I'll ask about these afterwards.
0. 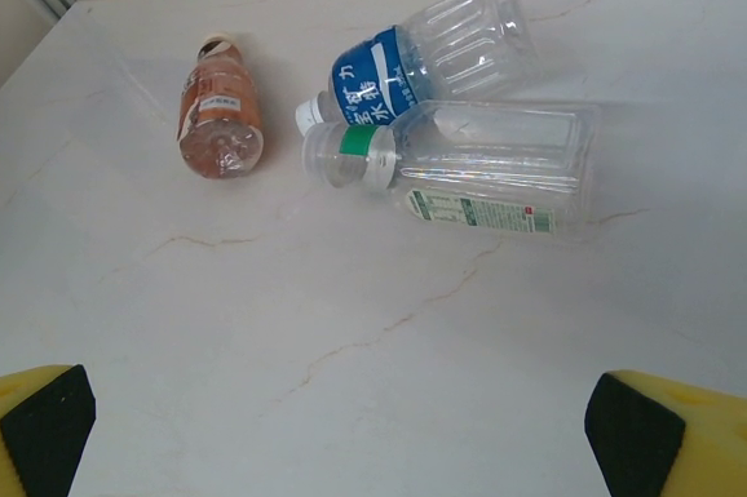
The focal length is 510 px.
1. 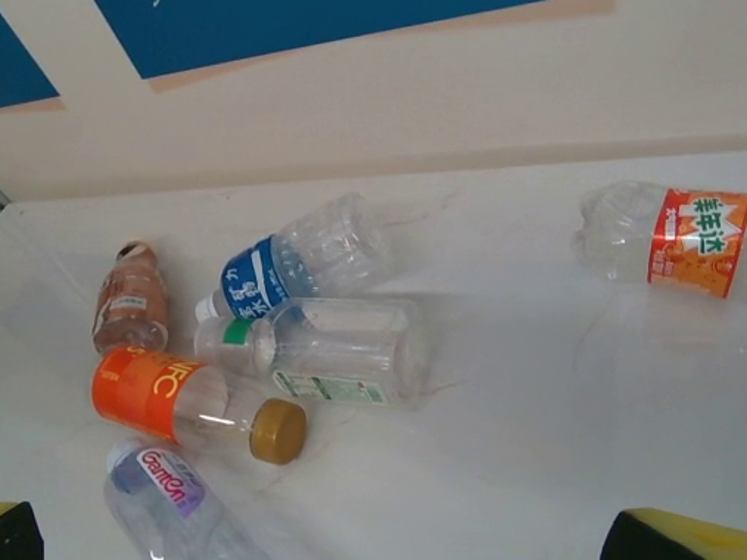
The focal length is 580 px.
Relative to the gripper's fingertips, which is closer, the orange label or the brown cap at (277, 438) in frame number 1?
brown cap
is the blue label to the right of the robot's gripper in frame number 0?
yes
